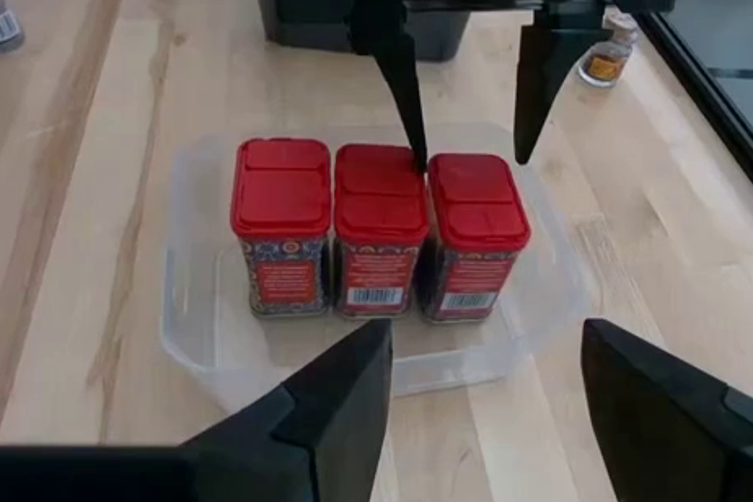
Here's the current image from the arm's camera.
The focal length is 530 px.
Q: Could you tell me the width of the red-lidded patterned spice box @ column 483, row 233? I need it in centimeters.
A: 4.6
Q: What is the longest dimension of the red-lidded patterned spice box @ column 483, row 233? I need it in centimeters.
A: 9.8
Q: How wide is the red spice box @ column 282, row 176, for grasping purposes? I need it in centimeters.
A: 4.4
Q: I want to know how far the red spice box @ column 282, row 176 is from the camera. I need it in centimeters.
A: 26.5
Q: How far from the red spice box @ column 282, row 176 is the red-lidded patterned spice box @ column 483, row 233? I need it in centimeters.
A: 10.5
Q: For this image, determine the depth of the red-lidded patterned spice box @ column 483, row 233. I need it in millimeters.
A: 263
